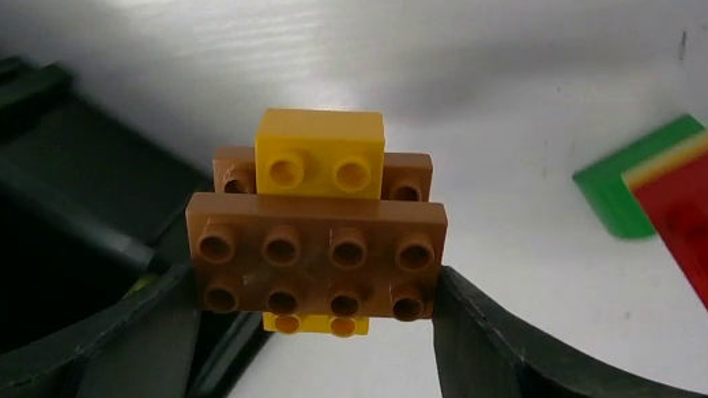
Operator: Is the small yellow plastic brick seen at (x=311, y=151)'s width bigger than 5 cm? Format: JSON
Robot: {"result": false}
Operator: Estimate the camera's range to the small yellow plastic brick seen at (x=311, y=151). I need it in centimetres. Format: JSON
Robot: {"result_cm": 12.8}
